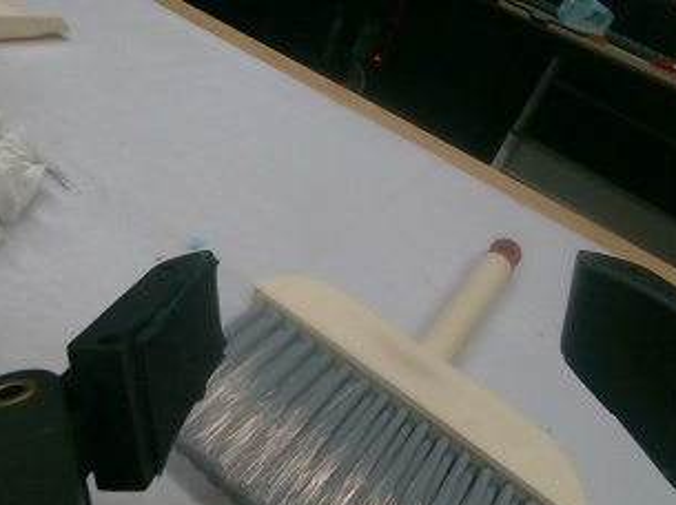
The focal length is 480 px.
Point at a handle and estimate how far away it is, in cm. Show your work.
Location: (444, 337)
Endpoints: (459, 288), (488, 309)
Size in pixels = √((488 − 459)² + (309 − 288)²) = 36 px
Real size ≈ 2.1 cm
Distance from the camera = focal length × real size ÷ size in pixels = 480 × 2.1 ÷ 36 = 28.0 cm
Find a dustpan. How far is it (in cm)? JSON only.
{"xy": [16, 25], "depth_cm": 35.8}
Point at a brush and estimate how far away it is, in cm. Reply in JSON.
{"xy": [346, 435], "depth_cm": 19.0}
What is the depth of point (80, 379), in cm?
6.5
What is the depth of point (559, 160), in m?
1.574
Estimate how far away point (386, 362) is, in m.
0.214
